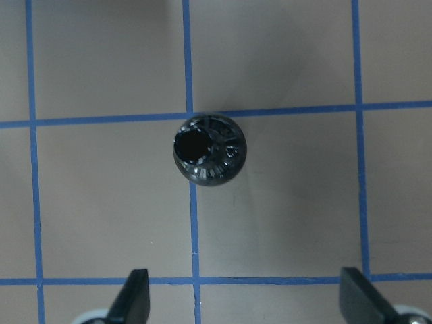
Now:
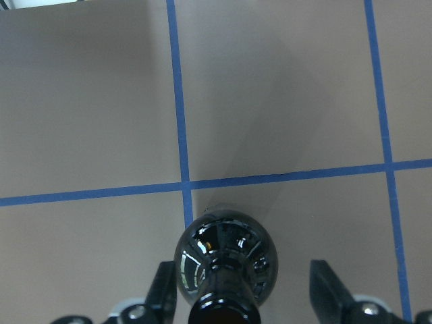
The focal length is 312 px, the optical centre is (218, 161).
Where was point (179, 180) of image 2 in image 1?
[185, 111]
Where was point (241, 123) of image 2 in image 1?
[237, 65]
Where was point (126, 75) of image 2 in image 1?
[145, 22]
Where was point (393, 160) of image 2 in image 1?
[363, 102]
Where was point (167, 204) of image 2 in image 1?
[174, 130]
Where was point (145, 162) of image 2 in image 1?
[158, 95]
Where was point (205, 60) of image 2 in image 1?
[210, 11]
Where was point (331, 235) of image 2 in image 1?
[305, 160]
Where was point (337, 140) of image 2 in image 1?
[317, 83]
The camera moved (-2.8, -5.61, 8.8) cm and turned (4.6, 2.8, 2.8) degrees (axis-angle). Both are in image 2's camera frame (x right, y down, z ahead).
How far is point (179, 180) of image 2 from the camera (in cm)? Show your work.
Match in image 1: (185, 111)
Lens distortion: small
With the camera's turn undone = (185, 111) rotated by (-4.6, -2.8, -2.8) degrees = (168, 138)
Disparity in y = 138 − 180 = -42 px
Pixels from centre = 138 − 161 = -23 px
Depth = (focal length × move down − pixels from centre × move ahead) ÷ disparity = (312 × (-5.61) − (-23) × 8.8) ÷ (-42) = (-1750.32 − (-202.4)) ÷ (-42) = -1547.92 ÷ (-42) = 36.9 cm
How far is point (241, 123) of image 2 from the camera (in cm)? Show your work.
Match in image 1: (237, 65)
Lens distortion: small
With the camera's turn undone = (237, 65) rotated by (-4.6, -2.8, -2.8) degrees = (217, 92)
Disparity in y = 92 − 123 = -31 px
Pixels from centre = 92 − 161 = -69 px
Depth = (focal length × move down − pixels from centre × move ahead) ÷ disparity = (312 × (-5.61) − (-69) × 8.8) ÷ (-31) = (-1750.32 − (-607.2)) ÷ (-31) = -1143.12 ÷ (-31) = 36.9 cm
